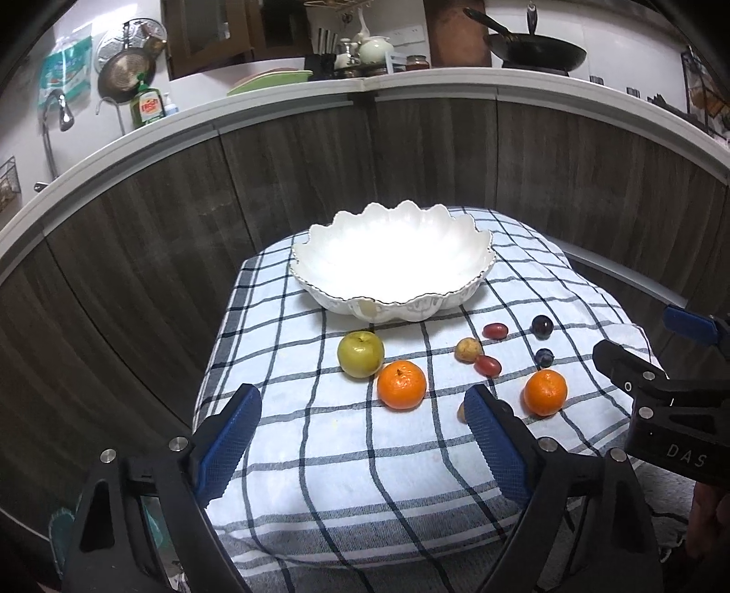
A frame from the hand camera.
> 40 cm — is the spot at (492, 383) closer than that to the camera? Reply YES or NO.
YES
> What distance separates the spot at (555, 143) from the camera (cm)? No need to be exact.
41 cm
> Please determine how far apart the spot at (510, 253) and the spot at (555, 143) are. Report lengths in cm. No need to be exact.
30 cm
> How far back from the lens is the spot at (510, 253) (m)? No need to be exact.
0.42 m
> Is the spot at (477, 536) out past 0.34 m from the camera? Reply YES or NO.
NO
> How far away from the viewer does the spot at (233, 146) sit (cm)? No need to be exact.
46 cm
